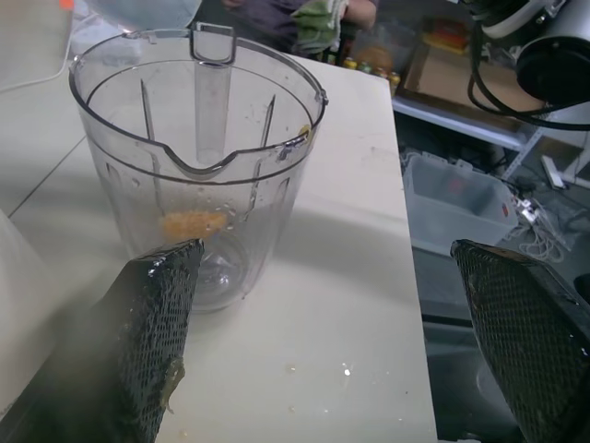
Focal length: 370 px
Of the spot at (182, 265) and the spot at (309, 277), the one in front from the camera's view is the spot at (182, 265).
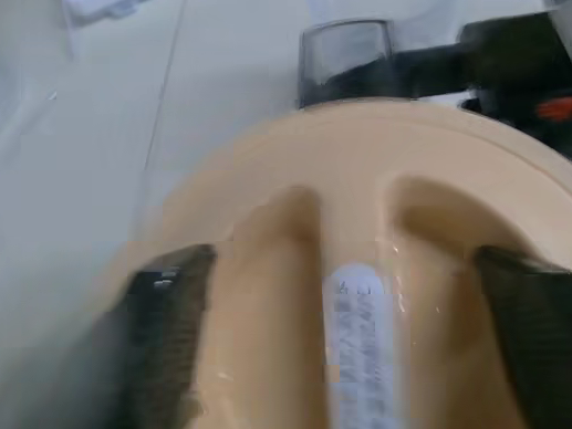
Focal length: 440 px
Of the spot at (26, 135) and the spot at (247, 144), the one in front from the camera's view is the spot at (247, 144).
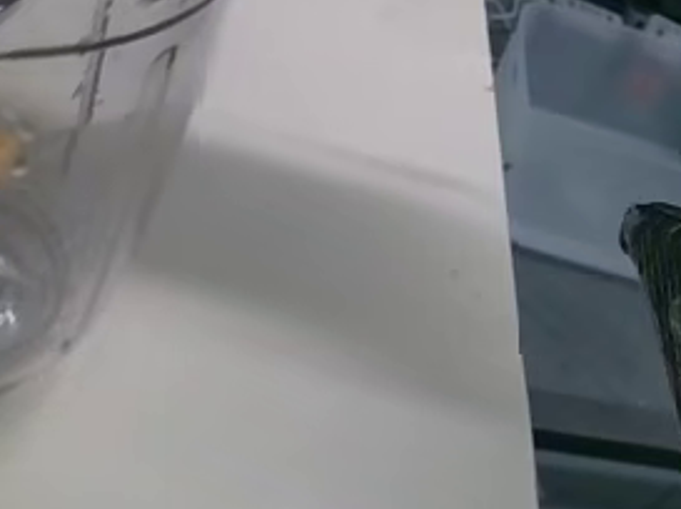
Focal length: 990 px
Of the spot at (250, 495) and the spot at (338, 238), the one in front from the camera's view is the spot at (250, 495).
